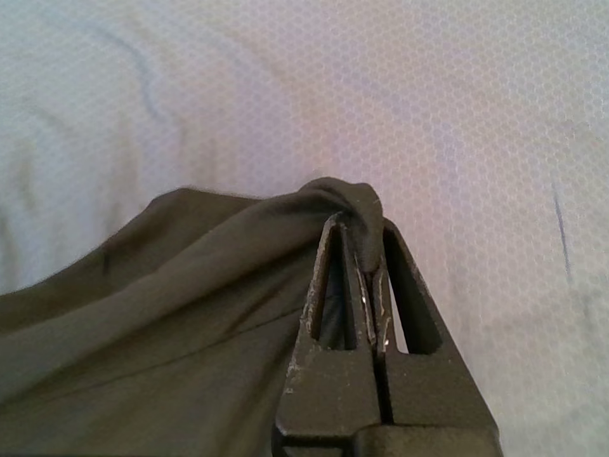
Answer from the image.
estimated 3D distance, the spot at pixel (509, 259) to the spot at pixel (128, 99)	28.5 centimeters
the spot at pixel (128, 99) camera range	29.5 centimeters
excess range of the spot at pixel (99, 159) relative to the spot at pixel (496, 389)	4.0 centimeters
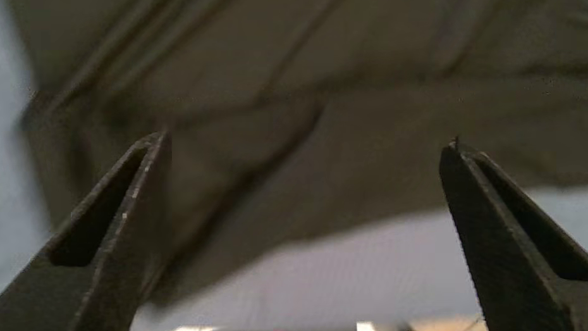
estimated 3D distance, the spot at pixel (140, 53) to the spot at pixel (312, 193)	15.1 centimeters
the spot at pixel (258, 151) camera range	28.5 centimeters
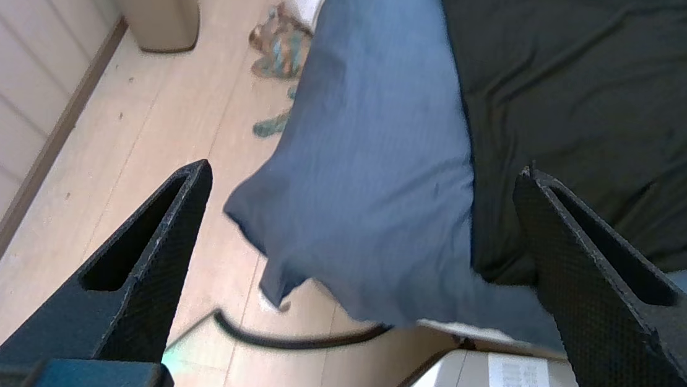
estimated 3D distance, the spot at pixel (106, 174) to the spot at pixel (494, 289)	116.6 centimeters
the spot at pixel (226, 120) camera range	129.8 centimeters
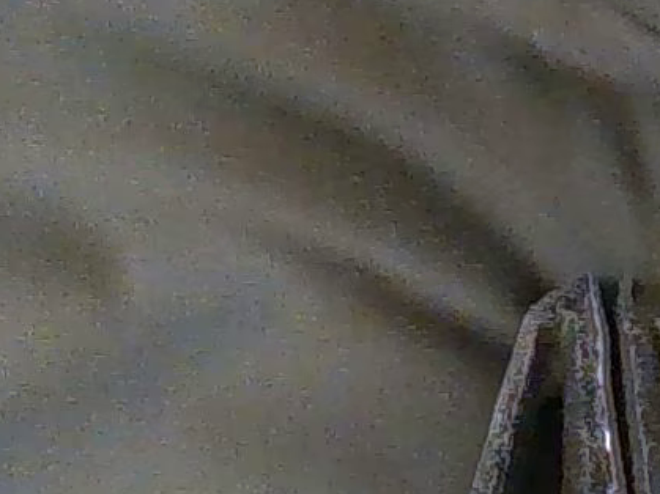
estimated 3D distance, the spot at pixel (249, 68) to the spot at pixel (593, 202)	4.6 centimeters
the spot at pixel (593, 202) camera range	12.6 centimeters
